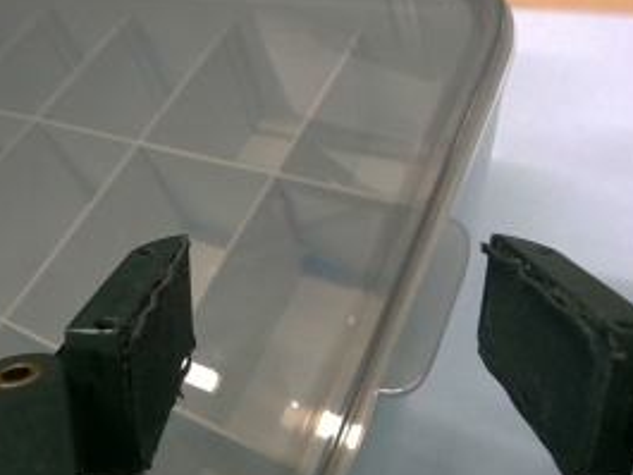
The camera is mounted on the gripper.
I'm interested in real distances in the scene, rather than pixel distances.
[INFO] dist the point at (13, 235) to the point at (464, 165): 6.3 inches
[INFO] camera-to-point at (352, 58) distance: 7.6 inches
[INFO] distance the point at (223, 196) to the point at (60, 247): 2.4 inches
[INFO] the point at (13, 235) observed depth: 7.4 inches
[INFO] the point at (60, 247)/the point at (1, 13) farther from lens: the point at (1, 13)
[INFO] Distance (the point at (352, 58), the point at (209, 44)): 2.6 inches
[INFO] the point at (223, 196) depth estimate: 6.9 inches
[INFO] the point at (464, 165) range from camera: 5.1 inches
